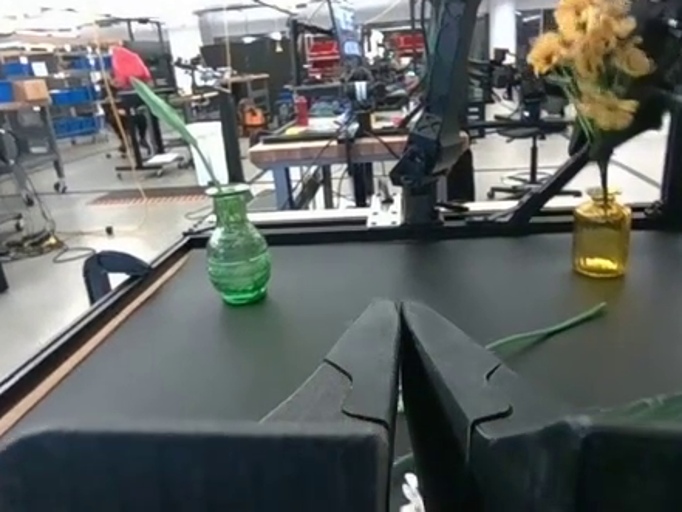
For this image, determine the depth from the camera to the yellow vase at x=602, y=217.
~56.2 centimetres.
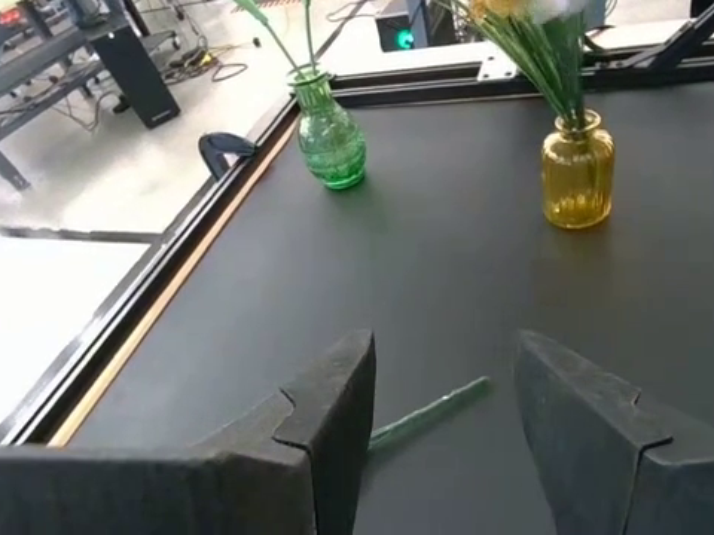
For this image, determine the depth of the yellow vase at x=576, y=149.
~40.5 centimetres.
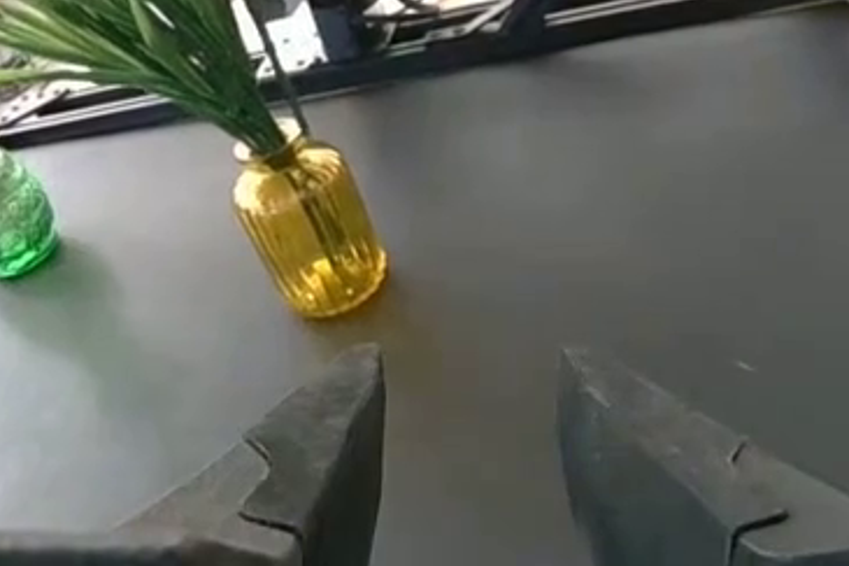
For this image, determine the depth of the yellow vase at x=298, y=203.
~36.8 centimetres.
